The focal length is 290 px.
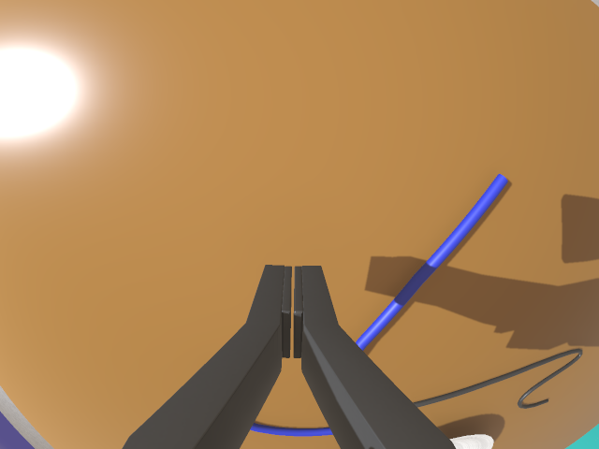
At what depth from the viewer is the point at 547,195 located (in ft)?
0.395

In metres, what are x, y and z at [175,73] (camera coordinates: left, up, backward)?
(0.050, 0.061, -0.097)

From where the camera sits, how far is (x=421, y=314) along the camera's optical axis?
0.460ft

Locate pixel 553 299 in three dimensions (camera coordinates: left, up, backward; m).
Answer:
(-0.187, -0.056, -0.147)

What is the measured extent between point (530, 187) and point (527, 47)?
0.075 meters

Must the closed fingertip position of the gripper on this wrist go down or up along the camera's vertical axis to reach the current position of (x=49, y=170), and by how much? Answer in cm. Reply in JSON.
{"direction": "up", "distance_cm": 4.9}

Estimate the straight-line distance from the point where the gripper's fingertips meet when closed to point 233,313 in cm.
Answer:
5.4

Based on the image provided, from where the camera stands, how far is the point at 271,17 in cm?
9.2

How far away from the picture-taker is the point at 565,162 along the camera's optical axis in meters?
0.114

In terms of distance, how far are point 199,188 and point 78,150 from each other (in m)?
0.067

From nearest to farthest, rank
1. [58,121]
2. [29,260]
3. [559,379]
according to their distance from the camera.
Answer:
[58,121] → [29,260] → [559,379]

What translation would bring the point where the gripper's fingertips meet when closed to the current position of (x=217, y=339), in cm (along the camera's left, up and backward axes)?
(4.1, -3.9, -4.4)

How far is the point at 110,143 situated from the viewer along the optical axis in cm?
10.5

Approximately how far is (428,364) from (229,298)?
0.424 ft

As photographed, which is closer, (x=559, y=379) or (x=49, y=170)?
(x=49, y=170)

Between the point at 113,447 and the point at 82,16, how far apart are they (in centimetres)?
37.7

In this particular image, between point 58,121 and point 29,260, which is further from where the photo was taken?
point 29,260

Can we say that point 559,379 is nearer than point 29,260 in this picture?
No

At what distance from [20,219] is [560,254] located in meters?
0.342

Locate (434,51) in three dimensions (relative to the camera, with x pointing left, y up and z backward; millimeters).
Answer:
(-57, 73, -97)

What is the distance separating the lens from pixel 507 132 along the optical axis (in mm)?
109

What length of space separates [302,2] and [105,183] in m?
0.116

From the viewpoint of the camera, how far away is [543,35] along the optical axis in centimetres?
9.0

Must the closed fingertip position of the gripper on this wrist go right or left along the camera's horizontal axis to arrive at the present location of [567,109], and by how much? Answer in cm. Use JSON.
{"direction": "right", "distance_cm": 15.6}

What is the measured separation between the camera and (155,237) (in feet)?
0.394

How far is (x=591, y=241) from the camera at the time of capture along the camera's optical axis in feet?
0.438

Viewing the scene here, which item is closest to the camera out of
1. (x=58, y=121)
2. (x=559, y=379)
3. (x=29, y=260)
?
(x=58, y=121)
